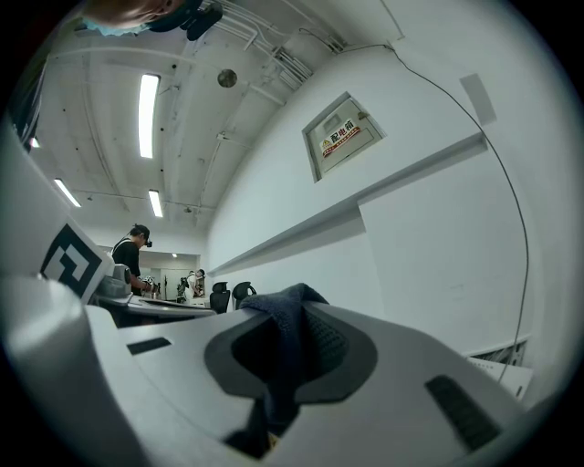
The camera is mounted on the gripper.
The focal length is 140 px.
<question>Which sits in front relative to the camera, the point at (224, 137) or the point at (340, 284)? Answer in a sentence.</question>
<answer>Depth-wise, of the point at (224, 137) and the point at (340, 284), the nearer is the point at (340, 284).</answer>
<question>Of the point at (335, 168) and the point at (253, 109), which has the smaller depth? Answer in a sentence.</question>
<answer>Of the point at (335, 168) and the point at (253, 109), the one in front from the camera's view is the point at (335, 168).</answer>
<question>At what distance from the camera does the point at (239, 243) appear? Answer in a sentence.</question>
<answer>The point at (239, 243) lies at roughly 1.7 meters from the camera.</answer>
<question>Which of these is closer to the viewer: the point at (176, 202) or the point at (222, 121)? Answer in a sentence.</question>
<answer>When the point at (176, 202) and the point at (222, 121) are compared by distance to the camera, the closer is the point at (222, 121).</answer>
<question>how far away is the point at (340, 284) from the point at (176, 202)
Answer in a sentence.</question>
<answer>The direct distance between the point at (176, 202) and the point at (340, 284) works out to 4.1 meters.</answer>
